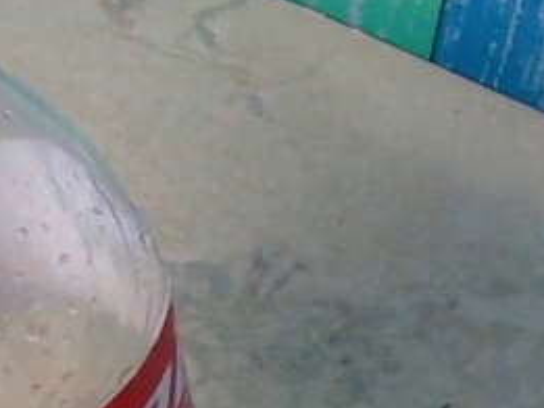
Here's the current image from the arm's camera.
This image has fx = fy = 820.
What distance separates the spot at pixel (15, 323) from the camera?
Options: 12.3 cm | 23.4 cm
12.3 cm
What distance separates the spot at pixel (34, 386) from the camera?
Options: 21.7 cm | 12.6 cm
12.6 cm
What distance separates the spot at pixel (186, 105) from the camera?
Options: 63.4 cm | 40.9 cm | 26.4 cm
40.9 cm
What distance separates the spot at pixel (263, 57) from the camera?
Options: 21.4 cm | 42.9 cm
42.9 cm
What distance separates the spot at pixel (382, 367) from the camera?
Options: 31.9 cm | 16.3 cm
31.9 cm
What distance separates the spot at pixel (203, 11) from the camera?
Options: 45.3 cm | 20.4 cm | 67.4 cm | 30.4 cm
45.3 cm
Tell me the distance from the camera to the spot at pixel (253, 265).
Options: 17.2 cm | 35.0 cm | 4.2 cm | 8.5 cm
35.0 cm
